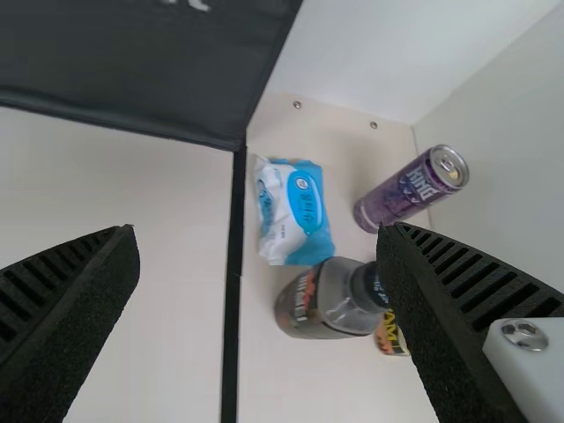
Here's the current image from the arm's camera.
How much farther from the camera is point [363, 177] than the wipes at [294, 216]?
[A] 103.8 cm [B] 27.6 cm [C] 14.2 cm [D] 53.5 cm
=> [C] 14.2 cm
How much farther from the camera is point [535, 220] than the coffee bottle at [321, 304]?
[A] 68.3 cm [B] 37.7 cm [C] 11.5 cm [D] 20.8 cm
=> [C] 11.5 cm
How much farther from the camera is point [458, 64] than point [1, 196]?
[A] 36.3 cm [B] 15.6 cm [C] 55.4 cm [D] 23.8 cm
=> [B] 15.6 cm
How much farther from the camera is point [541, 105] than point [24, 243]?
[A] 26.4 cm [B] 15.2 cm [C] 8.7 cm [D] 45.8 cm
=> [C] 8.7 cm
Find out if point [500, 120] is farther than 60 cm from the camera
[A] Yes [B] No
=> [B] No
